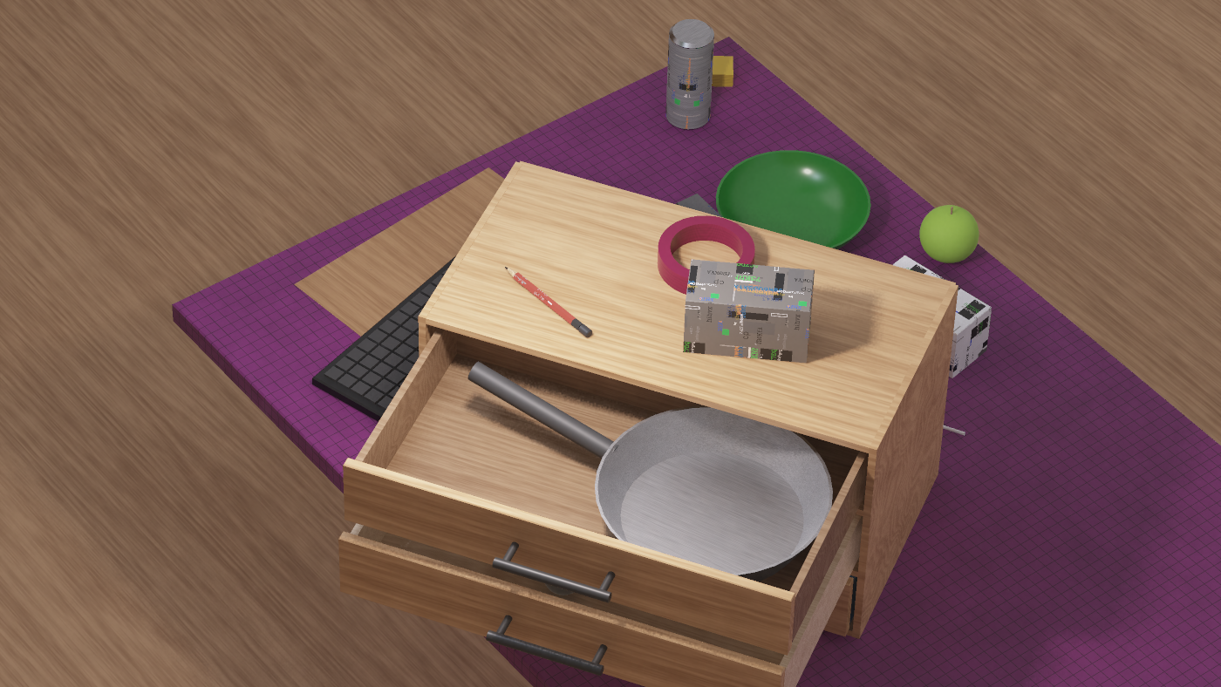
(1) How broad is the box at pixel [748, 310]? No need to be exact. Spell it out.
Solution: Thirteen centimetres
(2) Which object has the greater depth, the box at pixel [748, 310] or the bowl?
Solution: The bowl
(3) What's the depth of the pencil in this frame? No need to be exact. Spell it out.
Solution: Four hundred thirty centimetres
